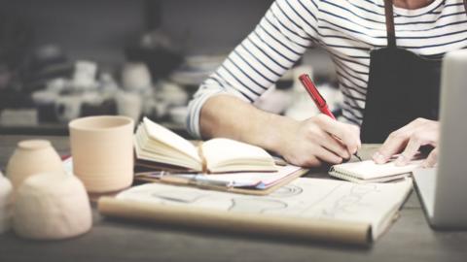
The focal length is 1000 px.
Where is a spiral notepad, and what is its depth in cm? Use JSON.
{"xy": [373, 171], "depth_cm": 130.9}
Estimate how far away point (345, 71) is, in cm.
173.2
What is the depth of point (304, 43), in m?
1.730
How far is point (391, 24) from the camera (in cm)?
164.2
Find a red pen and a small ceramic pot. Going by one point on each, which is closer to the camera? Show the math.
Red pen: at (318, 99), depth ≈ 142.7 cm
Small ceramic pot: at (52, 208), depth ≈ 110.1 cm
Depths: 110.1 < 142.7
Answer: small ceramic pot
